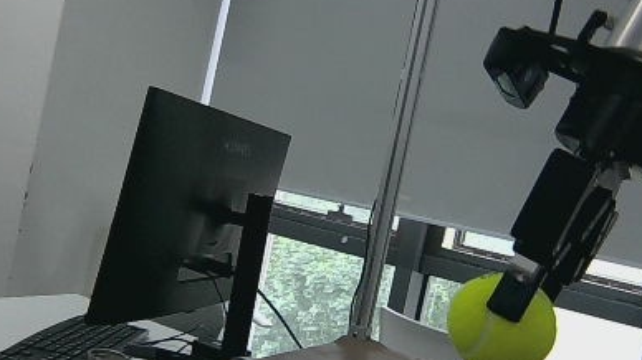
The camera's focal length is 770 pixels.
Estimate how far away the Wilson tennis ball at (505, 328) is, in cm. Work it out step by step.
Real size ~ 6.6 cm
Endpoints: (451, 306), (552, 348)
Size in the image = sqrt((552 - 451)**2 + (348 - 306)**2) = 109 px
Depth = focal length * real size / size in the image = 770 * 6.6 / 109 = 46.6 cm
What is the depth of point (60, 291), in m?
2.321
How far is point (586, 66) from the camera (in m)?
0.460
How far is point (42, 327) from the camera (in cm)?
137.0
